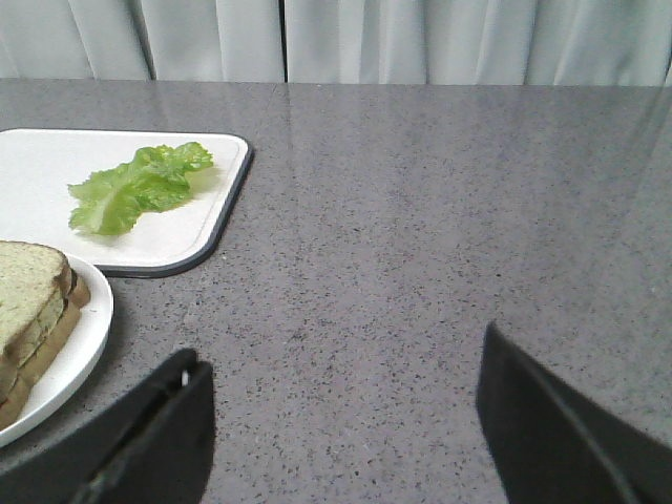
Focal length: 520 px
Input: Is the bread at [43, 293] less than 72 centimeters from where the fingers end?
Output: Yes
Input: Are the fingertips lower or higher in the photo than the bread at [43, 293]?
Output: Lower
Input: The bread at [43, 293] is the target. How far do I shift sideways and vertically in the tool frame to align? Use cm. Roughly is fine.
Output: 19 centimeters to the left, then 8 centimeters down
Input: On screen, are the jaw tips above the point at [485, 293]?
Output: No
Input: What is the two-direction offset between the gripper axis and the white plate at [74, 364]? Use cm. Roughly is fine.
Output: 17 centimeters to the left, then 12 centimeters down
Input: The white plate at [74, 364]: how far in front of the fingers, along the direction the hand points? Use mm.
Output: 186 millimeters
